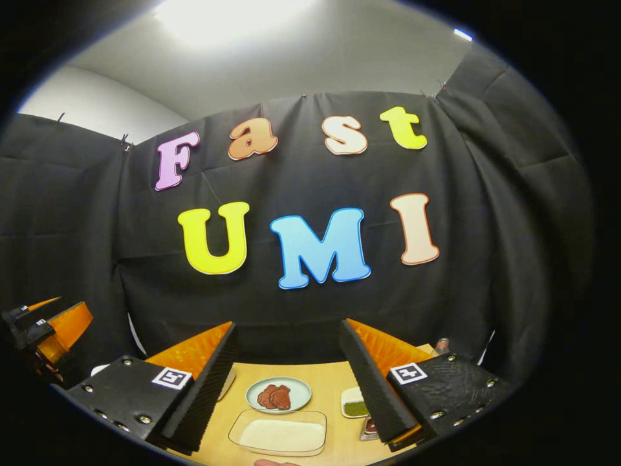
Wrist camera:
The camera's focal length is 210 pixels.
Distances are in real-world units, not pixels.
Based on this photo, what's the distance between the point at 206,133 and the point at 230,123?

About 13.5 centimetres.

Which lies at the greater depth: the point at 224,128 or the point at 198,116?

That's the point at 198,116.

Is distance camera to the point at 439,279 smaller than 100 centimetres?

Yes.

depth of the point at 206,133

It's roughly 83.1 centimetres from the lens.

